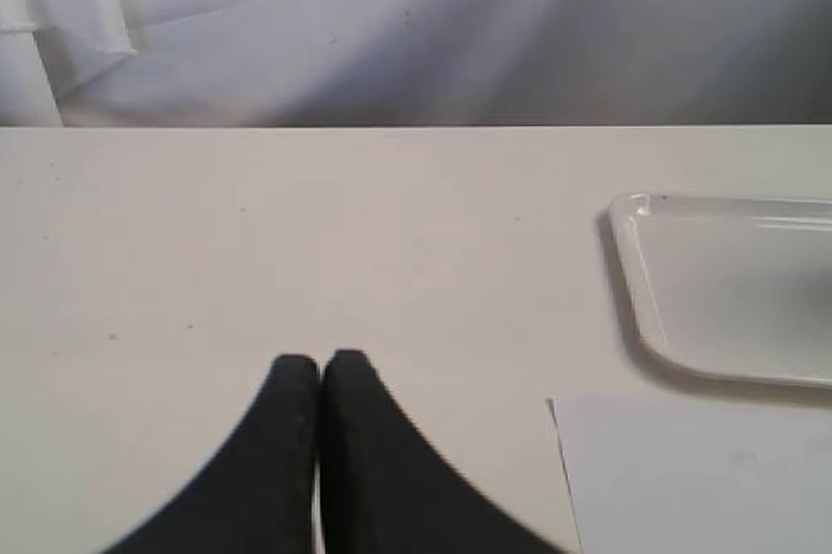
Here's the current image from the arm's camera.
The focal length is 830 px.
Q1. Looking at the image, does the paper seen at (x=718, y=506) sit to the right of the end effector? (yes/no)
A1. Yes

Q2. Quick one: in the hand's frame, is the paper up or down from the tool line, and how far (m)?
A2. 0.167 m down

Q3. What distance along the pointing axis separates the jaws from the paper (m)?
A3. Approx. 0.193 m

